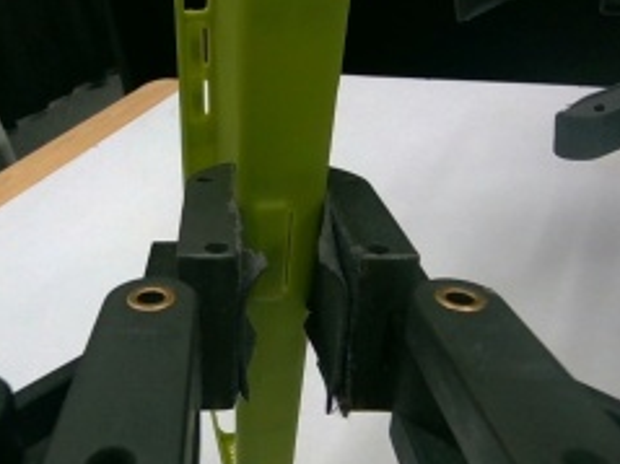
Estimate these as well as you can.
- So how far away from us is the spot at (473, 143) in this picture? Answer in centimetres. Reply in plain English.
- The spot at (473, 143) sits about 45.0 centimetres away.
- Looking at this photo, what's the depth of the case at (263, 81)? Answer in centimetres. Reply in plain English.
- I'd estimate 8.3 centimetres.
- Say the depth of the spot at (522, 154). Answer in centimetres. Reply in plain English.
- Somewhere near 43.1 centimetres.
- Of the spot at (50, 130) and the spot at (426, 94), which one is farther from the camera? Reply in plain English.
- The spot at (50, 130) is the farther one.
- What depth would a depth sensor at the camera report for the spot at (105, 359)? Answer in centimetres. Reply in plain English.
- 6.2 centimetres.
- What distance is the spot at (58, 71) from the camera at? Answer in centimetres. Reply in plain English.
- Roughly 233.0 centimetres from the viewpoint.
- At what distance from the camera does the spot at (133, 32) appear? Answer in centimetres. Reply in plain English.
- It's about 139.2 centimetres away.
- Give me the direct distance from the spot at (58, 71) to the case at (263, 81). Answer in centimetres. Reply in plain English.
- 258.6 centimetres or so.
